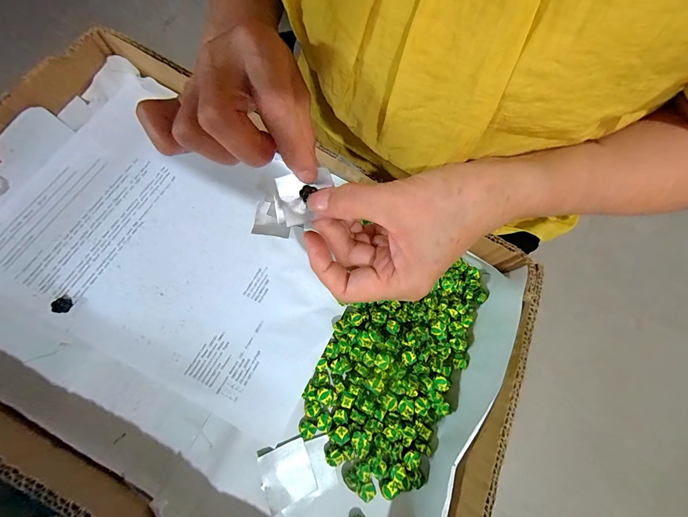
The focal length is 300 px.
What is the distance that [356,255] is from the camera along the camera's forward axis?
0.191 meters

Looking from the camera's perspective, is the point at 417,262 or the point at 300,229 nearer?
the point at 417,262

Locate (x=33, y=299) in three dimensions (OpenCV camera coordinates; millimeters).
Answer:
(-246, 32, 237)

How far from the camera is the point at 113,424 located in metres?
0.220

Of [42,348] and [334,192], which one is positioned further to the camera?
[42,348]

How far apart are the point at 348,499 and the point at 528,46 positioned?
0.290 m

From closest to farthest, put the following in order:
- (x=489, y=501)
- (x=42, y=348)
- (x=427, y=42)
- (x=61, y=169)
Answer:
(x=427, y=42)
(x=489, y=501)
(x=42, y=348)
(x=61, y=169)

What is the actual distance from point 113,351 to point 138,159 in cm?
17.3

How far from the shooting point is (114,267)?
0.250 metres

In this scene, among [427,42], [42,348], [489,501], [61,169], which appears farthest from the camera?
[61,169]

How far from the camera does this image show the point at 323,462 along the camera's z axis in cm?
22.2

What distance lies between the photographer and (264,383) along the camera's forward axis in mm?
231

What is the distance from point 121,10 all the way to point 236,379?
1.363m

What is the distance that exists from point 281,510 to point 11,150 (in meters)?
0.348

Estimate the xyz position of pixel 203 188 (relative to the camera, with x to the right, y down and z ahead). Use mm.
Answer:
(-131, -65, 280)

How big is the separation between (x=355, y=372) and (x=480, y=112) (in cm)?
19.4

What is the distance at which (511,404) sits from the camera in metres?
0.196

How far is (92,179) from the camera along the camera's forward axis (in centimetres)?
27.4

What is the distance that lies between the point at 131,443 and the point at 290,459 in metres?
0.115

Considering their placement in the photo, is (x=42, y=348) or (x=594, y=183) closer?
(x=594, y=183)

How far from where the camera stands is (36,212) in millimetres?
259

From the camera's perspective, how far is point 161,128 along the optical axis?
0.510ft

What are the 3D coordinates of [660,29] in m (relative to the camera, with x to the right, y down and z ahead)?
(0.120, -0.086, 0.113)
